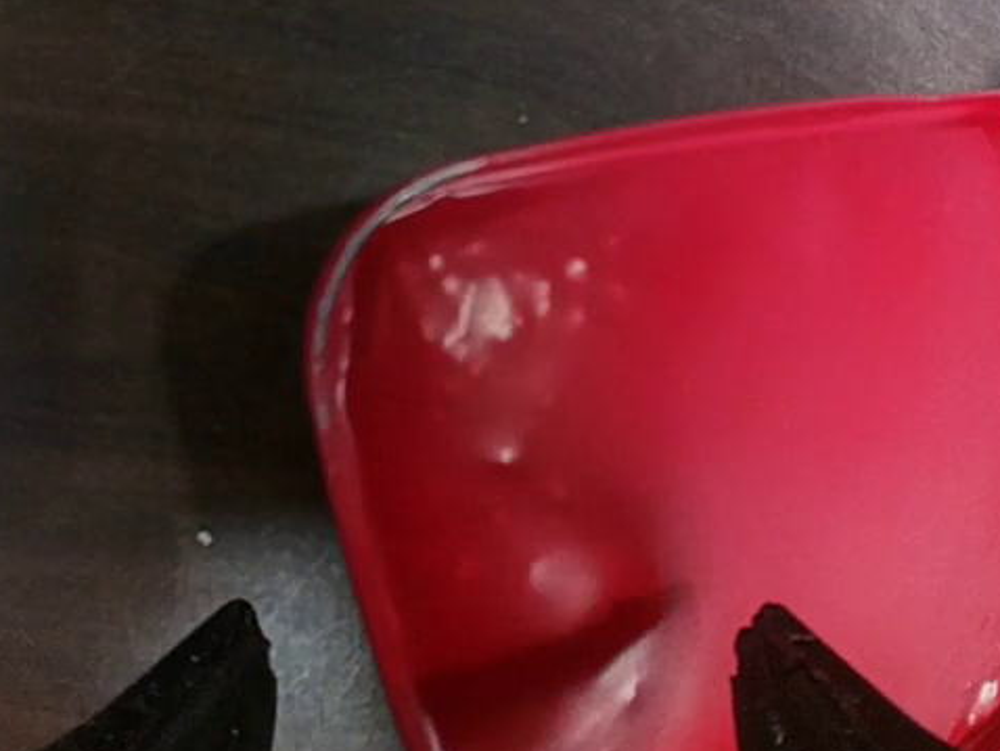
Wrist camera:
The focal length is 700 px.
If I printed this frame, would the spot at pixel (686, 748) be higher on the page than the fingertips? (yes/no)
No

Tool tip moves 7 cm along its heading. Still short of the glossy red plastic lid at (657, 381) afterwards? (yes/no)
No

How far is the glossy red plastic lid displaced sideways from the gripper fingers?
Right 2.5 cm

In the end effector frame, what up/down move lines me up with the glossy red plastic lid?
Up 2.5 cm

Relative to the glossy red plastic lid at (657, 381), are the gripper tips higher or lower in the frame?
Lower

